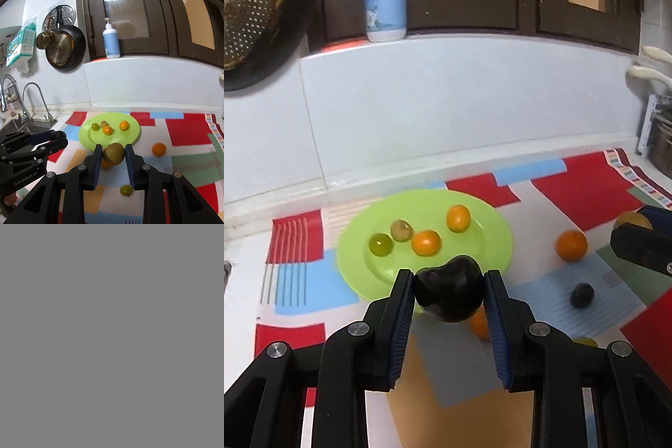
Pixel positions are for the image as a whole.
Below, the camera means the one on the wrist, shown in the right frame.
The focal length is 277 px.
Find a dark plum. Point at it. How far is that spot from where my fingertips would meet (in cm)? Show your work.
Where the fingertips would meet: pixel (447, 279), depth ≈ 13.1 cm
Dark plum: pixel (449, 294), depth ≈ 10.7 cm
Ahead = object depth − fingertip depth = 10.7 − 13.1 = -2.4 cm
Right of the fingertips ≈ 0.1 cm
Down from the fingertips ≈ 0.0 cm
Straight-line distance = √(ahead² + right² + down²) = √((-2.4)² + 0.1² + 0.0²) = 2.4 cm
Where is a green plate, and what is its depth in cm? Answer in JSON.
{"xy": [488, 258], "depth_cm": 32.1}
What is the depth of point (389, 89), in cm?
36.1
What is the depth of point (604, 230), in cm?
36.6
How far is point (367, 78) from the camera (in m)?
0.341
